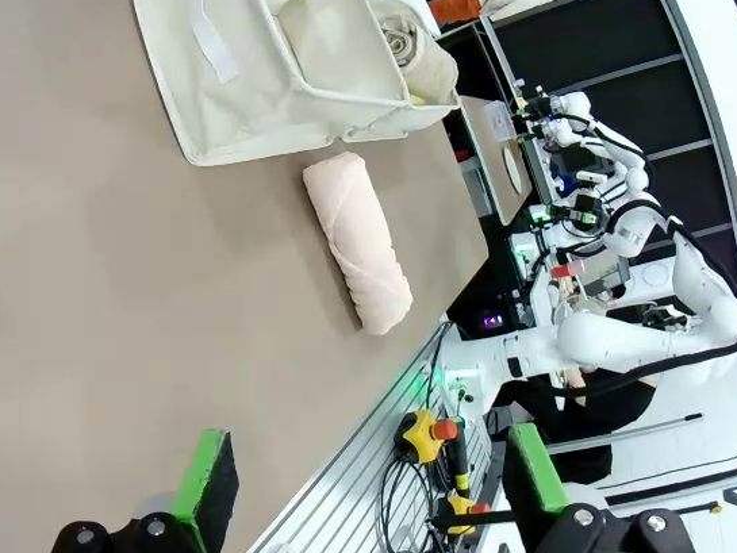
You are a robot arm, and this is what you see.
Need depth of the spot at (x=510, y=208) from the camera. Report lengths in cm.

215.6cm

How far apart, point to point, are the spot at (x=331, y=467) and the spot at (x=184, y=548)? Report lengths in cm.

66.3cm

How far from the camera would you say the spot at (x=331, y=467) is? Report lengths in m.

0.707m

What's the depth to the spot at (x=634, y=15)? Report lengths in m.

3.175m

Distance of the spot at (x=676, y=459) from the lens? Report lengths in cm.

228.1cm

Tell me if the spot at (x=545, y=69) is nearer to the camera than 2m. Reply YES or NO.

NO

